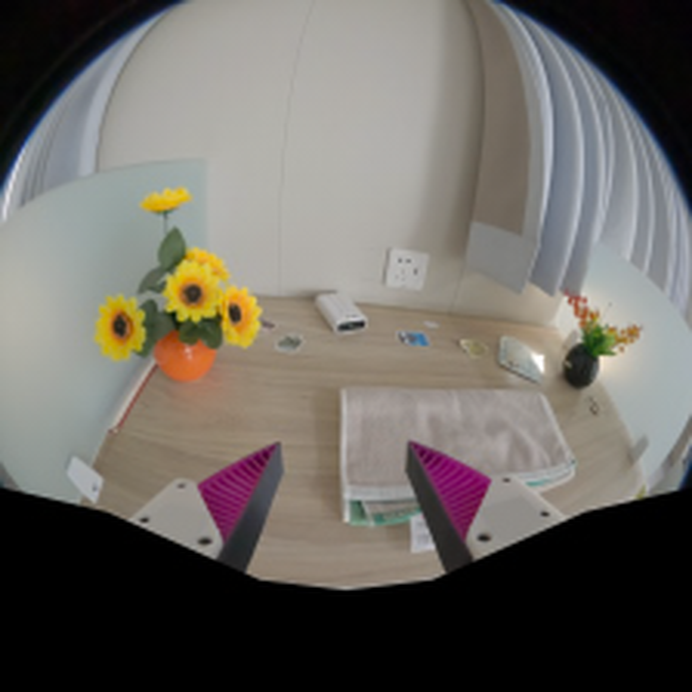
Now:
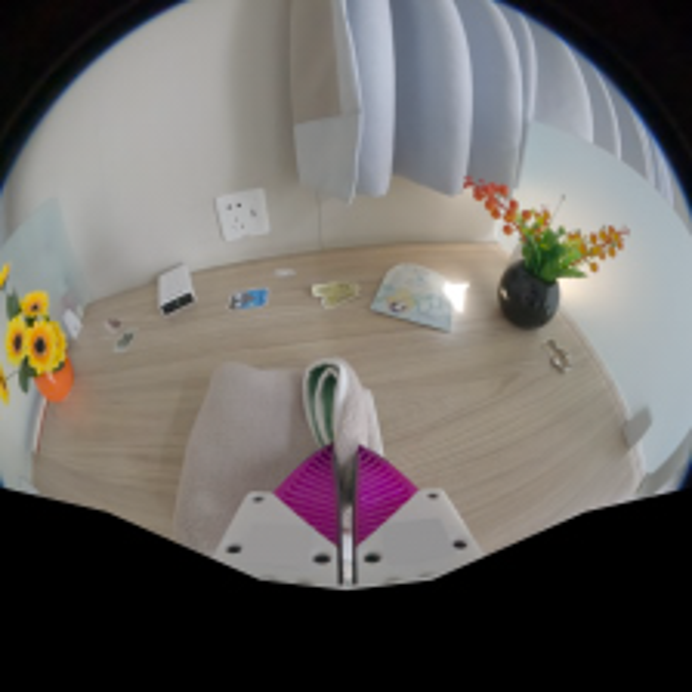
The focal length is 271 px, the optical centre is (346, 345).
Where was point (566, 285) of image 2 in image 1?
[603, 361]
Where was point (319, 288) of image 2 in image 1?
[464, 343]
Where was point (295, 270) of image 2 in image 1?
[438, 324]
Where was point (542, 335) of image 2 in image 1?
[585, 392]
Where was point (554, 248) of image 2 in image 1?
[601, 336]
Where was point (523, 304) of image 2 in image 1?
[578, 371]
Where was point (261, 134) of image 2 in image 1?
[440, 212]
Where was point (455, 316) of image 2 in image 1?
[541, 375]
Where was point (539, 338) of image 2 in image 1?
[583, 394]
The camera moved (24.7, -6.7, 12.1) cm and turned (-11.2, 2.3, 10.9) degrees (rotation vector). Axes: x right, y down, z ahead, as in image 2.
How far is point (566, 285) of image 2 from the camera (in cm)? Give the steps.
In image 1: (603, 361)
Lens distortion: too large to triangulate
Estimated depth: about 34.5 cm
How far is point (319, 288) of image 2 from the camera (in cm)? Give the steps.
In image 1: (464, 343)
Lens distortion: too large to triangulate
Estimated depth: about 40.5 cm
